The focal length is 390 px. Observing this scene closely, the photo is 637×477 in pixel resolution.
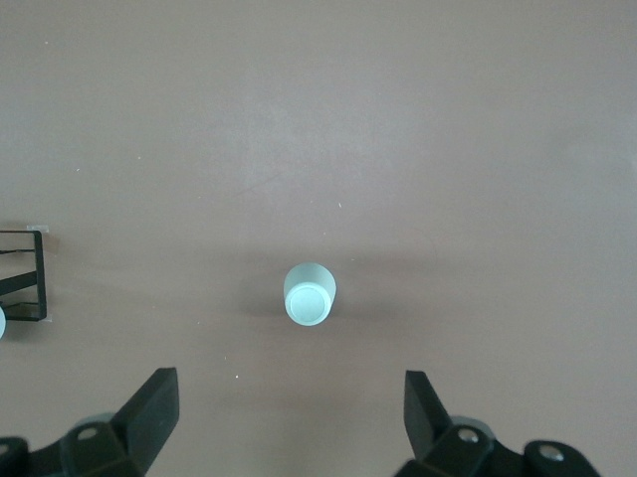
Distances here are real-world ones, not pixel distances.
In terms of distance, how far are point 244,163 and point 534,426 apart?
0.59 meters

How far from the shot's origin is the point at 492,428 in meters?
0.59

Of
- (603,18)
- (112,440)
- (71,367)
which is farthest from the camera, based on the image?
(71,367)

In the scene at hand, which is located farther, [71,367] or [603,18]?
[71,367]

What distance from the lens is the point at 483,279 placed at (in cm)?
55.9

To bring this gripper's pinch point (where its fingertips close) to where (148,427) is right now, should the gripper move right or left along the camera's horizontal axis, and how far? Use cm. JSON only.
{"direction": "left", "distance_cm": 4.5}

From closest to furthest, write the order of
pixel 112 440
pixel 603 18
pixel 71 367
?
pixel 112 440
pixel 603 18
pixel 71 367

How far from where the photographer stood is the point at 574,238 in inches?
21.66

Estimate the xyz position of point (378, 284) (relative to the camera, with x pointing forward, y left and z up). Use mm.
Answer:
(560, -84, -65)

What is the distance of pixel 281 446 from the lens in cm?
59.5

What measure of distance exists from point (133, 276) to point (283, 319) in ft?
0.74

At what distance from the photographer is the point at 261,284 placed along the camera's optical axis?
0.56 metres

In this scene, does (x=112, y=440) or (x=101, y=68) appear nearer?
(x=112, y=440)

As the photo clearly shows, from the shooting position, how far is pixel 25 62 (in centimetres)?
51.6

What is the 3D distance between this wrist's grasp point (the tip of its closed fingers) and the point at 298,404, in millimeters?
464

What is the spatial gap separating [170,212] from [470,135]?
43.3cm

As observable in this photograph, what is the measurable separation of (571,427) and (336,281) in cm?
43.3

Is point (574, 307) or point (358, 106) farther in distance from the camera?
point (574, 307)

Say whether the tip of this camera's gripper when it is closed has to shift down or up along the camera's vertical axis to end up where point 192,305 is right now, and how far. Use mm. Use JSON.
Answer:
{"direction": "down", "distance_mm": 37}

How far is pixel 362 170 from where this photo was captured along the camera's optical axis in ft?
1.76

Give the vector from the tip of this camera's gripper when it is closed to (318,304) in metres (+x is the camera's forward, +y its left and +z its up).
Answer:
(0.316, -0.008, -0.021)

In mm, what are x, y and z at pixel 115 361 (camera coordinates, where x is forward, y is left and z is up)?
(574, 308, -183)

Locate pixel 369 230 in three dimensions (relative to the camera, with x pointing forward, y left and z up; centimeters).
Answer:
(54.9, -6.9, 1.4)

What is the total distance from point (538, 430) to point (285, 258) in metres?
0.47

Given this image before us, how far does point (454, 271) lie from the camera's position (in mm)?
557

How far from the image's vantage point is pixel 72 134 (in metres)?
0.53

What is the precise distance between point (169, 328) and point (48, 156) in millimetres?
296
